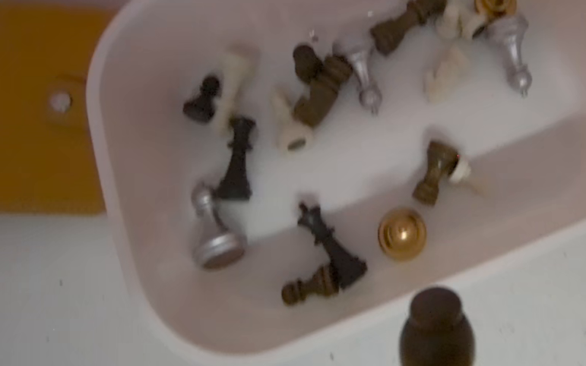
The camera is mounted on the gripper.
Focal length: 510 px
Q: How far off is the surface at 322,7 from whoever took this picture?
A: Approx. 0.278m
Q: What's the range from the camera to the surface at 287,348?
A: Approx. 0.216m
Q: Say the depth of the surface at 207,345.
A: Approx. 0.226m
Q: Judge whether the surface at 106,77 lies more than 0.1m away from the camera.
A: Yes
